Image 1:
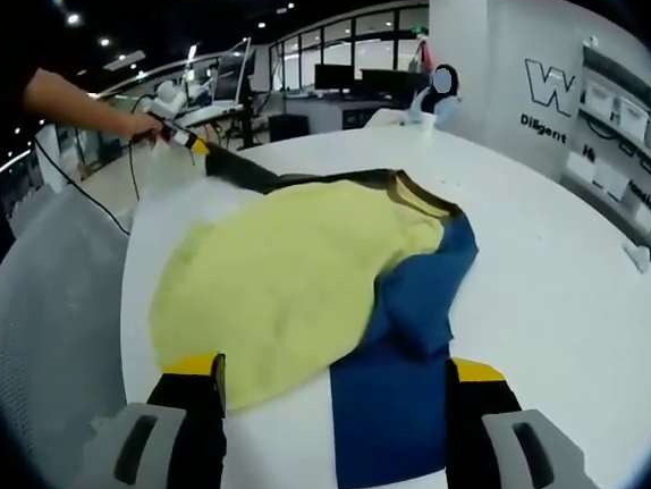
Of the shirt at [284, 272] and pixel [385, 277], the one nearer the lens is pixel [385, 277].
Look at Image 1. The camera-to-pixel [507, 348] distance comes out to 165 mm.
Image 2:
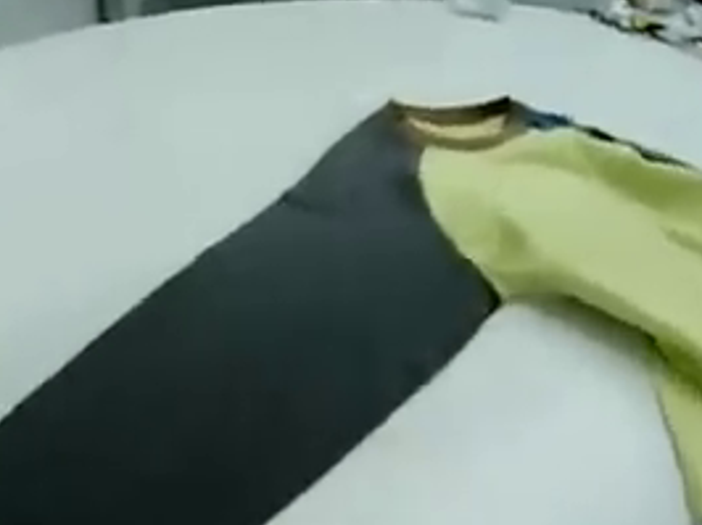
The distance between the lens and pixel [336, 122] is 463 mm.
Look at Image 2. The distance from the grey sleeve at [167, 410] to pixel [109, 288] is 88 mm.
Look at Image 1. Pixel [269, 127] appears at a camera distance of 2561 mm.
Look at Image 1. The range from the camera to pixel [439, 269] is 216 mm.
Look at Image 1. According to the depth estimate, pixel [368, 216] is 332 mm from the camera.
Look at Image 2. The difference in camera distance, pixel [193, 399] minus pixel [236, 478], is 27 mm.
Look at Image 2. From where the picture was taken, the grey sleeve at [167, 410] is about 201 mm away.
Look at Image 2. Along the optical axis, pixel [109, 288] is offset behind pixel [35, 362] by 47 mm.
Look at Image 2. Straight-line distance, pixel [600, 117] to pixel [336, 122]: 324 mm.
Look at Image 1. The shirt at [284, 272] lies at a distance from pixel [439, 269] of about 159 mm.
